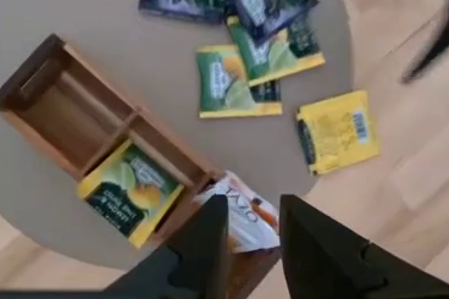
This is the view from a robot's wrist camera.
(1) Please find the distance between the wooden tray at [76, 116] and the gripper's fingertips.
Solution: 273 mm
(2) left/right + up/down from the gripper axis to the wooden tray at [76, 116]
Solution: left by 135 mm, then down by 37 mm
